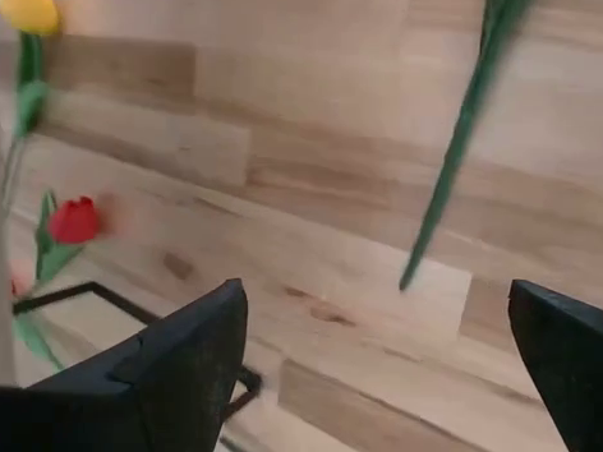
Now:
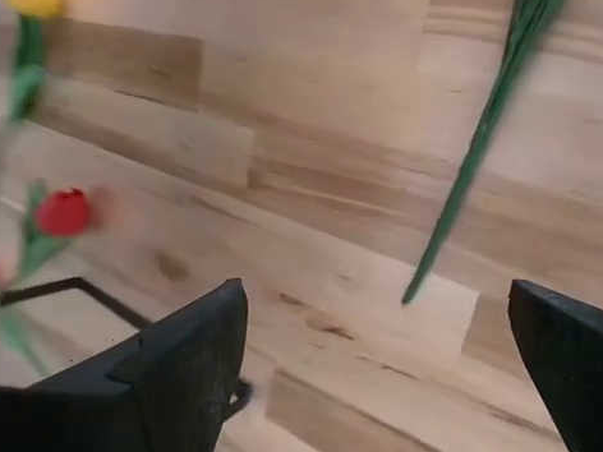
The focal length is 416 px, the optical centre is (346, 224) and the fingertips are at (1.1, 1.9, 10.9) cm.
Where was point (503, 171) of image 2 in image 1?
[489, 155]
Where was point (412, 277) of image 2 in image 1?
[407, 263]
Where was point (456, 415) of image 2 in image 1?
[457, 393]
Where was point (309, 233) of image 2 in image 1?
[308, 225]
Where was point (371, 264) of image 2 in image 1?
[368, 253]
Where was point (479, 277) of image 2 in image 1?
[471, 259]
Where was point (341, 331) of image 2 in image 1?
[344, 319]
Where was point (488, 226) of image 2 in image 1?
[477, 210]
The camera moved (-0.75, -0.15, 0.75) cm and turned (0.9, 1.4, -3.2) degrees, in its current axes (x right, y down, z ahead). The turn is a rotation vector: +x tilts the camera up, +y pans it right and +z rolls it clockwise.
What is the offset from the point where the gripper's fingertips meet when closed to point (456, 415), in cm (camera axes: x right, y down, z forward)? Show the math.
In image 1: (457, 393)
Lens distortion: small
Corrected for the turn = (457, 393) rotated by (-0.9, -1.4, 3.2) degrees = (437, 405)
Parallax in x = 437 − 456 = -19 px
Pixels from centre = 437 − 346 = 91 px
Depth = (focal length × move right − pixels from centre × move ahead) ÷ parallax = (416 × (-0.75) − 91 × 0.75) ÷ (-19) = (-312 − 68.25) ÷ (-19) = -380.25 ÷ (-19) = 20.0 cm
Right of the camera = (x − centre x) × depth ÷ focal length = (456 − 346) × 20.0 ÷ 416 = 5.3 cm
Down from the camera = (y − centre y) × depth ÷ focal length = (415 − 224) × 20.0 ÷ 416 = 9.2 cm
Offset = (right, down, depth) − fingertips = (5.3, 9.2, 20.0) − (1.1, 1.9, 10.9) = (4.2, 7.3, 9.1) cm
If I closed now, would that point be between the fingertips? no
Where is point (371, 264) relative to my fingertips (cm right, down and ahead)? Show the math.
In image 1: (368, 253)
Lens distortion: small
Corrected for the turn = (368, 253) rotated by (-0.9, -1.4, 3.2) degrees = (356, 260)
Parallax in x = 356 − 371 = -15 px
Pixels from centre = 356 − 346 = 10 px
Depth = (focal length × move right − pixels from centre × move ahead) ÷ parallax = (416 × (-0.75) − 10 × 0.75) ÷ (-15) = (-312 − 7.5) ÷ (-15) = -319.5 ÷ (-15) = 21.3 cm
Right of the camera = (x − centre x) × depth ÷ focal length = (371 − 346) × 21.3 ÷ 416 = 1.3 cm
Down from the camera = (y − centre y) × depth ÷ focal length = (264 − 224) × 21.3 ÷ 416 = 2.0 cm
Offset = (right, down, depth) − fingertips = (1.3, 2.0, 21.3) − (1.1, 1.9, 10.9) = (0.2, 0.1, 10.4) cm
If I closed now, would that point be between the fingertips? no
